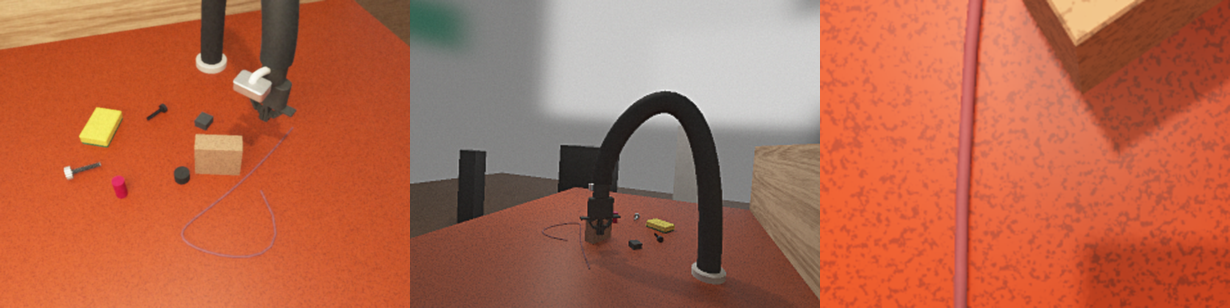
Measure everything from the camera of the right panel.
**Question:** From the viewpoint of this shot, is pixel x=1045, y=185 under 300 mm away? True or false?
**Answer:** True

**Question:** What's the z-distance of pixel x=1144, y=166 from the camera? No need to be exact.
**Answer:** Around 183 mm

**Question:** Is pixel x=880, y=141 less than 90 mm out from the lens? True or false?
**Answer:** False

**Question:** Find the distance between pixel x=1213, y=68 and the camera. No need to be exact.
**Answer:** Around 180 mm

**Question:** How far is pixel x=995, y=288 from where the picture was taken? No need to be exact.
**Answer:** Around 191 mm

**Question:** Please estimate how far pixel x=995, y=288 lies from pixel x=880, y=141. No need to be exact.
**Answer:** Around 69 mm

